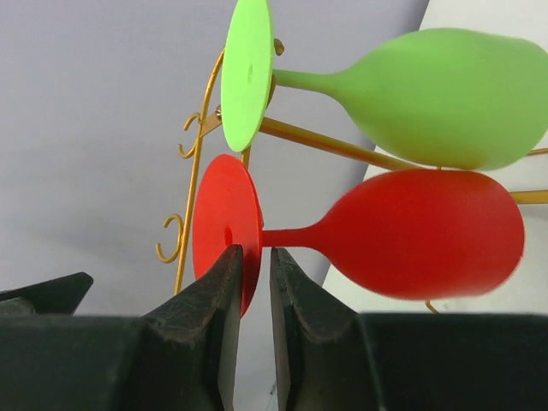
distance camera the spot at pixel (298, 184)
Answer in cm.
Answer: 59.3 centimeters
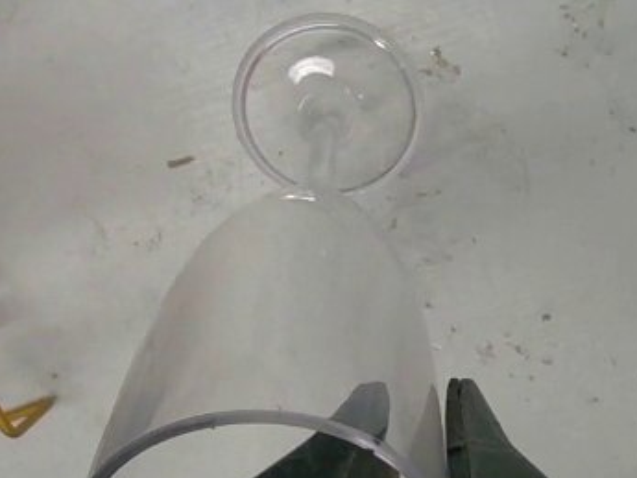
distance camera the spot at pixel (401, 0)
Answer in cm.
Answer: 35.8 centimeters
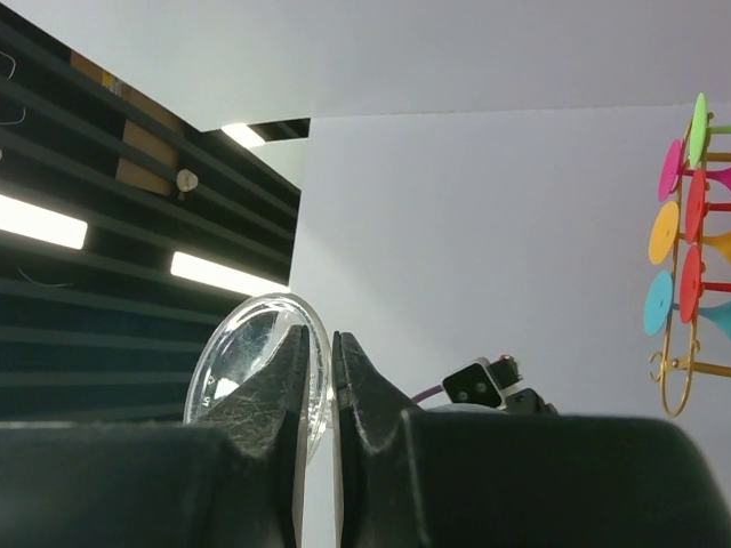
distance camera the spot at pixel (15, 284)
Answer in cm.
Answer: 153.5 centimeters
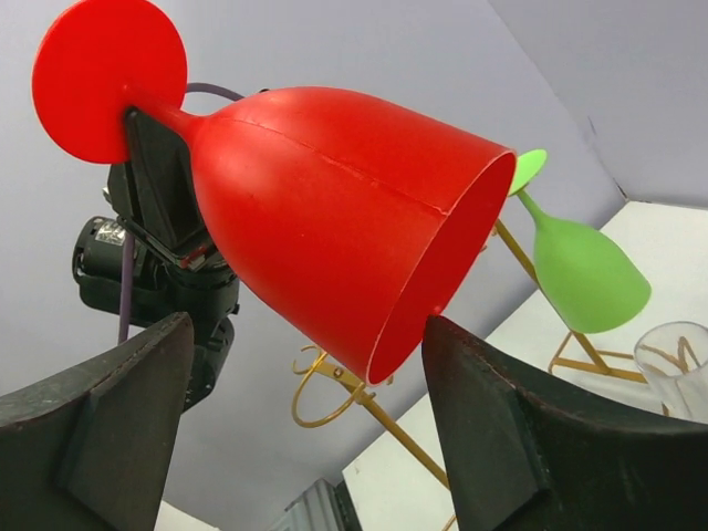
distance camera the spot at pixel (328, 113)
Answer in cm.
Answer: 14.1 centimeters
